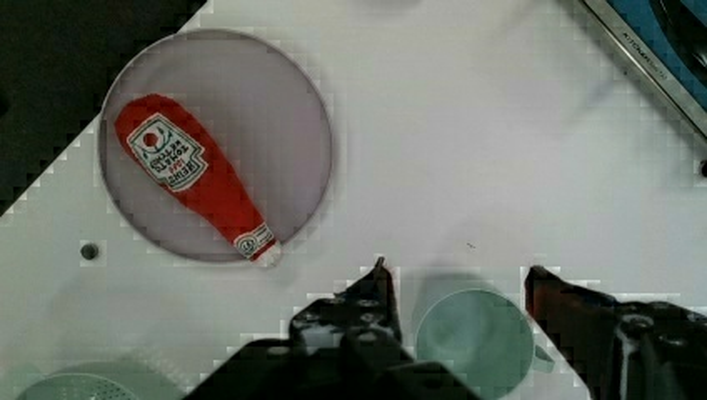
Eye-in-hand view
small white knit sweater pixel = Can't see any small white knit sweater.
pixel of the green cup = 476,332
nearer the camera, the spot at pixel 601,147 or the spot at pixel 556,295 = The spot at pixel 556,295.
